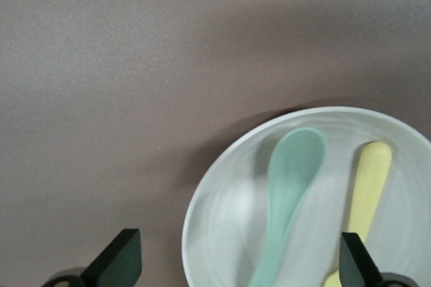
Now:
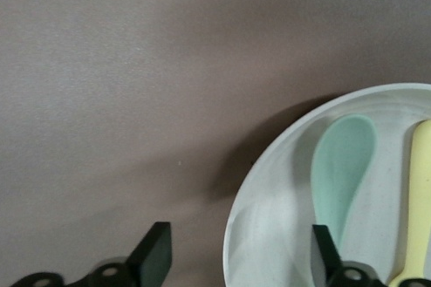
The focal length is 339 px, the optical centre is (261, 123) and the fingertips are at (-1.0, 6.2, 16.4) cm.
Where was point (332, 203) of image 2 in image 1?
[284, 201]
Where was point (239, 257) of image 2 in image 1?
[198, 236]
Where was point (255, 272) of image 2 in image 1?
[210, 251]
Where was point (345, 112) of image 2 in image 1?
[303, 125]
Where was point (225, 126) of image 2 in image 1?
[201, 121]
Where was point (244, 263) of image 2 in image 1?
[202, 242]
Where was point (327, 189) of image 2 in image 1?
[281, 188]
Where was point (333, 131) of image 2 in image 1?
[289, 139]
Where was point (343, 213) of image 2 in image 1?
[291, 210]
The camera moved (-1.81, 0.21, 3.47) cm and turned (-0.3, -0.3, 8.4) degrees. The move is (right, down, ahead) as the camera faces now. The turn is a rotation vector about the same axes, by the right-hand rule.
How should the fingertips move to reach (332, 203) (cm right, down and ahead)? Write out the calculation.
In image 1: (284, 201)
Lens distortion: small
Without the rotation = (284, 201) rotated by (0.3, 0.3, -8.4) degrees = (297, 195)
Shift in x = 297 − 332 = -35 px
Pixels from centre = 297 − 261 = 36 px
Depth = (focal length × move right − pixels from centre × move ahead) / shift = (339 × (-1.81) − 36 × 3.47) / (-35) = (-613.59 − 124.92) / (-35) = -738.51 / (-35) = 21.1 cm
Right of the camera = (x − centre x) × depth / focal length = (332 − 261) × 21.1 / 339 = 4.4 cm
Down from the camera = (y − centre y) × depth / focal length = (203 − 123) × 21.1 / 339 = 5.0 cm
From the fingertips = (right, down, depth) − fingertips = (4.4, 5.0, 21.1) − (-1.0, 6.2, 16.4) = (5.4, -1.2, 4.7) cm
Between the fingers? no
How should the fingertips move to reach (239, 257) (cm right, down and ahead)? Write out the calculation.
In image 1: (198, 236)
Lens distortion: small
Without the rotation = (198, 236) rotated by (0.3, 0.3, -8.4) degrees = (217, 242)
Shift in x = 217 − 239 = -22 px
Pixels from centre = 217 − 261 = -44 px
Depth = (focal length × move right − pixels from centre × move ahead) / shift = (339 × (-1.81) − (-44) × 3.47) / (-22) = (-613.59 − (-152.68)) / (-22) = -460.91 / (-22) = 21.0 cm
Right of the camera = (x − centre x) × depth / focal length = (239 − 261) × 21.0 / 339 = -1.4 cm
Down from the camera = (y − centre y) × depth / focal length = (257 − 123) × 21.0 / 339 = 8.3 cm
From the fingertips = (right, down, depth) − fingertips = (-1.4, 8.3, 21.0) − (-1.0, 6.2, 16.4) = (-0.4, 2.1, 4.6) cm
Between the fingers? no
